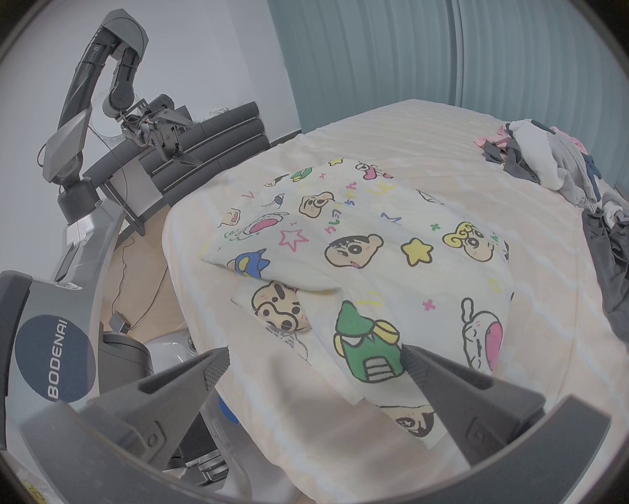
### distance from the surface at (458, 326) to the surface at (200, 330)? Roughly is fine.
22 cm

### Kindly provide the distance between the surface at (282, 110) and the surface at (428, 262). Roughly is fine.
224 cm

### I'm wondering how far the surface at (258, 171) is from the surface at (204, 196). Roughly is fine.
14 cm

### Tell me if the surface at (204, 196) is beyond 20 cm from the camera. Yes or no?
yes

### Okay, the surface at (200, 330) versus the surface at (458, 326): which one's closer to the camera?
the surface at (458, 326)

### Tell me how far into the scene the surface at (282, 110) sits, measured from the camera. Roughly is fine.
169 cm

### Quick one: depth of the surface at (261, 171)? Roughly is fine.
39 cm

